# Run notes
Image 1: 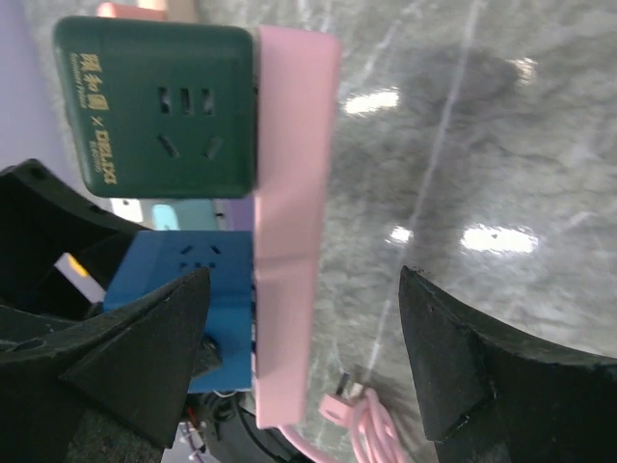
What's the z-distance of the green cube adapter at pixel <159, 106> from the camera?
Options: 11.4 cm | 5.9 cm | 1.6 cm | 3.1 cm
11.4 cm
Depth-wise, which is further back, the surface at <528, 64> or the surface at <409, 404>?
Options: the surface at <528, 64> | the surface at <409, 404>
the surface at <409, 404>
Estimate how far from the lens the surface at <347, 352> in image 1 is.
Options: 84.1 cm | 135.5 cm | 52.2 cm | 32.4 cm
32.4 cm
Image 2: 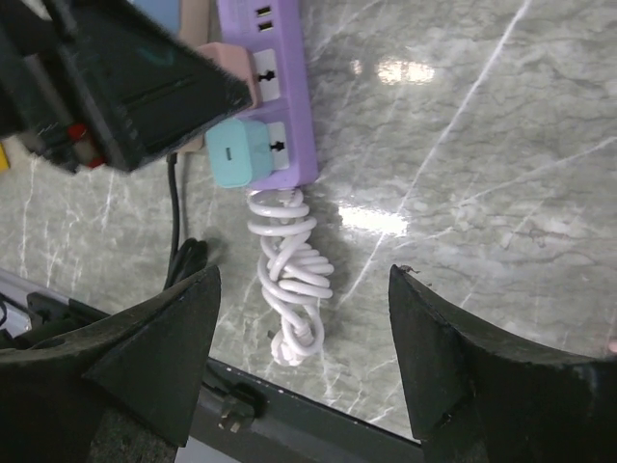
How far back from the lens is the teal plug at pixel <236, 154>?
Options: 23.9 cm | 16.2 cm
23.9 cm
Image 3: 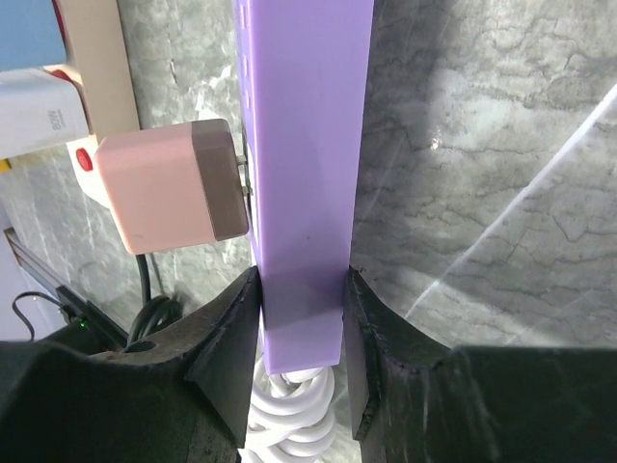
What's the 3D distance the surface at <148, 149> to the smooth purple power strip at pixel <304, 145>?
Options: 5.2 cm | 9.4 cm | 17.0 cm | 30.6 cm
5.2 cm
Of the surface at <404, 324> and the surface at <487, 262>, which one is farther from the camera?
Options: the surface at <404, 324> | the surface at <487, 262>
the surface at <487, 262>
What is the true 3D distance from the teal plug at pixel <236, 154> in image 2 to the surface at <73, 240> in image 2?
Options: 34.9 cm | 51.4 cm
34.9 cm
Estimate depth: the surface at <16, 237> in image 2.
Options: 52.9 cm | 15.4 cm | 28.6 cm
52.9 cm
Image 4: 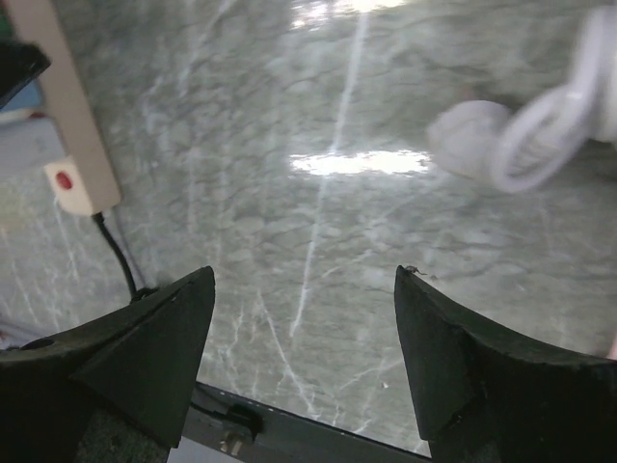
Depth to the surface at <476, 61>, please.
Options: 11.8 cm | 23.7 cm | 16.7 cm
16.7 cm
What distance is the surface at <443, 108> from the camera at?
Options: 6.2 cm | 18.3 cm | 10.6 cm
18.3 cm
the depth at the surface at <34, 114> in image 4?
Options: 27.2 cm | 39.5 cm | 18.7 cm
27.2 cm
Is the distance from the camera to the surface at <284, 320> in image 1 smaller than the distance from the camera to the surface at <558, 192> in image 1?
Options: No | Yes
Yes
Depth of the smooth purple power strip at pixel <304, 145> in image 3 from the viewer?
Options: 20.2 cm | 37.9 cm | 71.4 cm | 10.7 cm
10.7 cm
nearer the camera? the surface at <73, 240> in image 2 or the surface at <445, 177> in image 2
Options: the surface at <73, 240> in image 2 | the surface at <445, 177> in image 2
the surface at <445, 177> in image 2
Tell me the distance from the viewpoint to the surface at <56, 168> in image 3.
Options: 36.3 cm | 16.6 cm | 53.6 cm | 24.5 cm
36.3 cm
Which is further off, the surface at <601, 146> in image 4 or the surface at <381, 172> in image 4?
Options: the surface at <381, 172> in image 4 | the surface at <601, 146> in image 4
the surface at <381, 172> in image 4
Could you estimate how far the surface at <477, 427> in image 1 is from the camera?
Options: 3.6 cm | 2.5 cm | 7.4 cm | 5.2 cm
7.4 cm
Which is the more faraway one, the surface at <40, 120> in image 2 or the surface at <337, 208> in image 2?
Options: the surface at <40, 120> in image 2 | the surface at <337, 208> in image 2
the surface at <337, 208> in image 2
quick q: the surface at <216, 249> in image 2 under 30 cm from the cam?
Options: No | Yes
No
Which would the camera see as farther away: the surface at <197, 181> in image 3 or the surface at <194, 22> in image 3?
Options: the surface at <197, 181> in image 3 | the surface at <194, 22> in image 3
the surface at <194, 22> in image 3
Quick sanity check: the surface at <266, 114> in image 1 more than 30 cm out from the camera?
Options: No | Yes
No
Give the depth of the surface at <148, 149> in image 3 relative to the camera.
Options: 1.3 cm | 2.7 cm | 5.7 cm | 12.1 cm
12.1 cm
